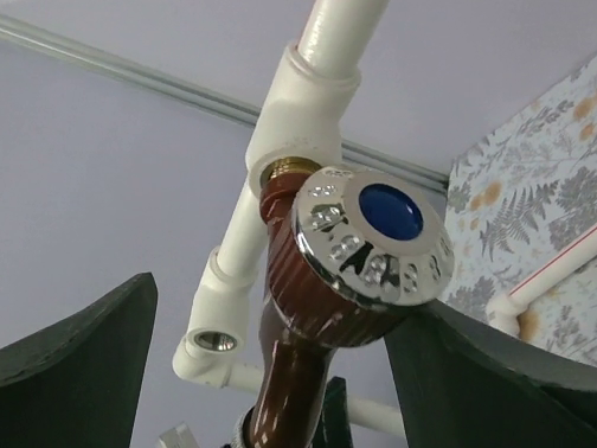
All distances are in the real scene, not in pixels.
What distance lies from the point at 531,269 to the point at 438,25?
342 millimetres

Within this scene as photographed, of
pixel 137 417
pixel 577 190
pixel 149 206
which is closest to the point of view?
pixel 577 190

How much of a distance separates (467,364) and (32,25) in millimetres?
932

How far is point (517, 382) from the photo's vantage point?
7.1 centimetres

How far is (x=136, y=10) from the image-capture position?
70.8cm

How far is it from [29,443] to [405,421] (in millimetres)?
92

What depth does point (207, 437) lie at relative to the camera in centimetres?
68.1

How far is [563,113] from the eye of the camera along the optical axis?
0.639 m

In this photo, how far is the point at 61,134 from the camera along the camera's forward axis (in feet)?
2.526

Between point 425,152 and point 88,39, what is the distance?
25.24 inches

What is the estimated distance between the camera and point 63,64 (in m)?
0.813

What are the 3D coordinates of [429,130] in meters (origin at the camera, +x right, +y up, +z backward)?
(0.229, 0.163, -0.829)

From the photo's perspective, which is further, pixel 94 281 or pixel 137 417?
pixel 94 281

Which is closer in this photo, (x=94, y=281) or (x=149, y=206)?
(x=94, y=281)

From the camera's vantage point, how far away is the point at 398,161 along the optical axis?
0.918 m

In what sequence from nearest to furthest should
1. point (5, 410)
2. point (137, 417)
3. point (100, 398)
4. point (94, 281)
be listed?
point (5, 410)
point (100, 398)
point (137, 417)
point (94, 281)

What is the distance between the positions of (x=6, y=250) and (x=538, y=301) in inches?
29.52

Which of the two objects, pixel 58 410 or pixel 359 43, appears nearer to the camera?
pixel 58 410

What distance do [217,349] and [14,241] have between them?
1.832 feet

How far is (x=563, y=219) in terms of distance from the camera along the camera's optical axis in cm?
57.5

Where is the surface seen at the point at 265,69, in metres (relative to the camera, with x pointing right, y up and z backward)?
(-0.055, 0.256, -0.770)

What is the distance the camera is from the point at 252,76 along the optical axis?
0.791 metres

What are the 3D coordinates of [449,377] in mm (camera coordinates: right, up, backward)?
(31, -31, -95)
